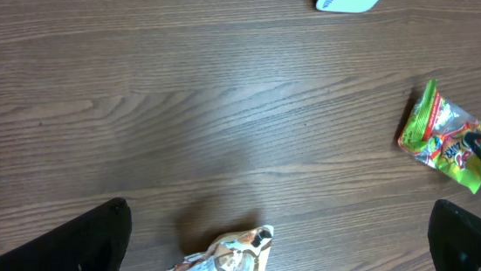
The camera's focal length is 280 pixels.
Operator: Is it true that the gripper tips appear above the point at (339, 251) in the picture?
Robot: yes
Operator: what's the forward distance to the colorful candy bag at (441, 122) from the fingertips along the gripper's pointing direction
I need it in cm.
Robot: 33.3 centimetres
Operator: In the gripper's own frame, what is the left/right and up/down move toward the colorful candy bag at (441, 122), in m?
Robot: 0.266 metres to the right, then 0.140 metres down
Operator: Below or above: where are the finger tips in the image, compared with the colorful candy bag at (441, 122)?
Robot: below
